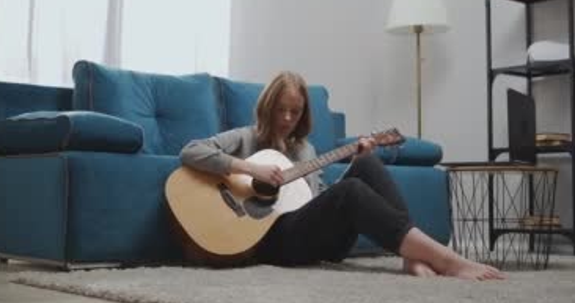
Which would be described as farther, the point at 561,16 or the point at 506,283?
the point at 561,16

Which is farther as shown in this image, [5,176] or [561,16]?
[561,16]

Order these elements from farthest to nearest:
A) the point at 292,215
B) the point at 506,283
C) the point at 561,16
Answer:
the point at 561,16 → the point at 292,215 → the point at 506,283

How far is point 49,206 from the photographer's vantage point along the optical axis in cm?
260

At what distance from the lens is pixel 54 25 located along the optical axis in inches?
158

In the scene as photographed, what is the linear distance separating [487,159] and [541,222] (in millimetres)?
1930

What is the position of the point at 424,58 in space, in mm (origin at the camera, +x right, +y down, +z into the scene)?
(813, -549, 5021)

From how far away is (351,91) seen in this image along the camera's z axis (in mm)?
5230

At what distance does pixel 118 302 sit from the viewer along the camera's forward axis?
1.82 metres

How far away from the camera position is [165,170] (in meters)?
2.76

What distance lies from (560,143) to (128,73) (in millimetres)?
2016

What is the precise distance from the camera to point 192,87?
3.34 metres

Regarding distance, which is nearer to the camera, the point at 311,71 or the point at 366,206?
the point at 366,206

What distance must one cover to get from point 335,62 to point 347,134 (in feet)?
1.49

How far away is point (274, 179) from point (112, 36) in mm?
2031

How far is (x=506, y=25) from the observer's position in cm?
461

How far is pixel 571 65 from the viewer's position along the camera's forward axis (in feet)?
12.9

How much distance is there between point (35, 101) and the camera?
3.09 meters

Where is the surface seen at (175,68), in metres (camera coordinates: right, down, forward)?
(-0.59, -0.44, 4.45)

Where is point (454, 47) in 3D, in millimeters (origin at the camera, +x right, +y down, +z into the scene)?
(960, -595, 4869)

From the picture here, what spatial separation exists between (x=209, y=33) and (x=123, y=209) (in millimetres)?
2141

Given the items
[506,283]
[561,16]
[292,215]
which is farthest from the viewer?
[561,16]

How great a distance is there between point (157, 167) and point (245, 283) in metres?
0.81
